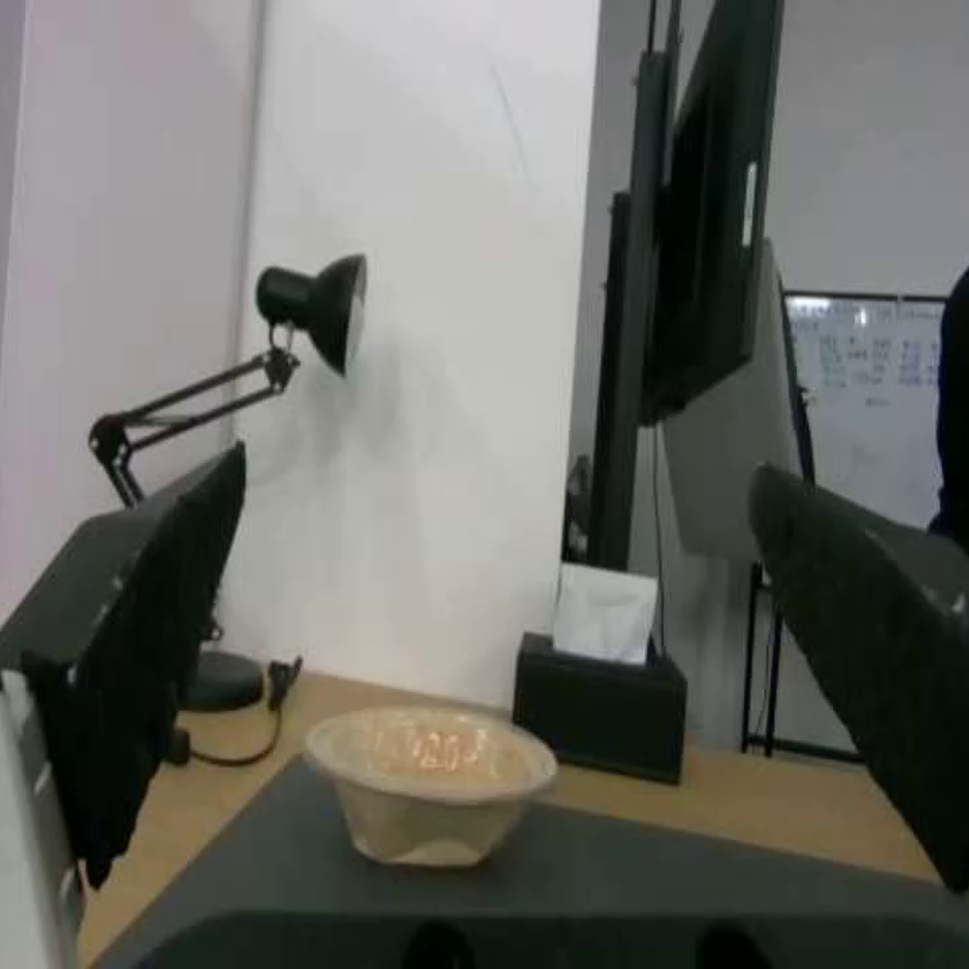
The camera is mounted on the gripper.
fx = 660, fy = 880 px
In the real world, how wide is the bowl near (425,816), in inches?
6.6
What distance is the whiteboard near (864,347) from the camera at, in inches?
103.1
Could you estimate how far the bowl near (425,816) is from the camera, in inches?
19.9
